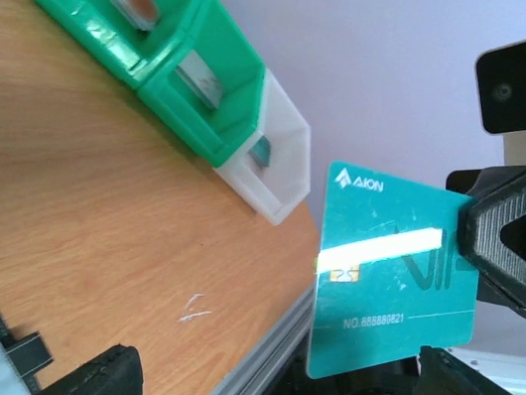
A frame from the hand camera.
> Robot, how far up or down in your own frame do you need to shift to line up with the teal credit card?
0.6 cm up
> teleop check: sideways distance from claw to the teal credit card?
3.4 cm right
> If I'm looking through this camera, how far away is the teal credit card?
11.3 cm
